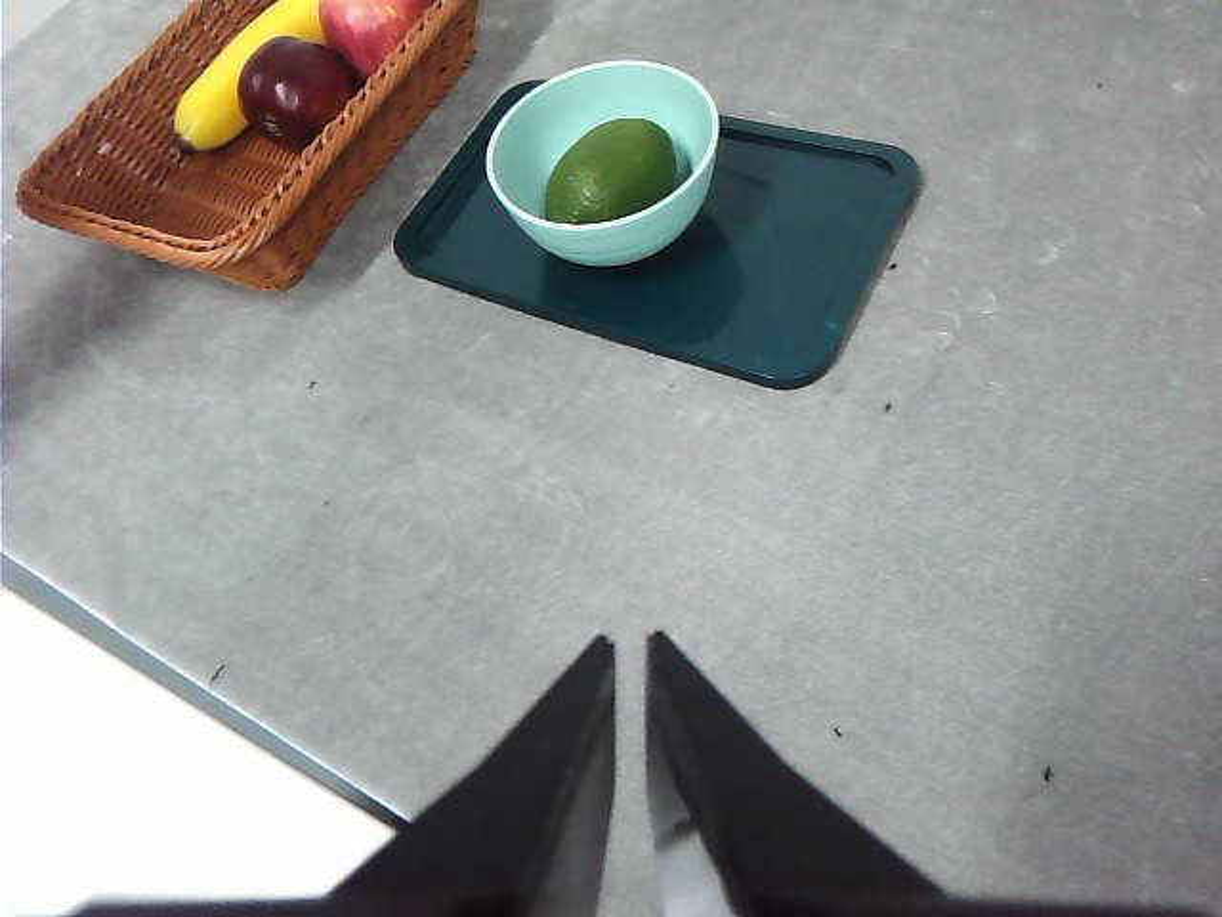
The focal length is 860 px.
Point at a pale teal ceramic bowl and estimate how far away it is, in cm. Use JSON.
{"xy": [526, 148], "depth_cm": 45.9}
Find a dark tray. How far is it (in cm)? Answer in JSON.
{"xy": [802, 251], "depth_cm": 45.3}
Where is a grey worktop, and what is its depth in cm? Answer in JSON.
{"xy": [573, 516], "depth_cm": 40.1}
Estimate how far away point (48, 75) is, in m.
0.680
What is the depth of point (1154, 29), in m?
0.495
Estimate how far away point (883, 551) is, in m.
0.367
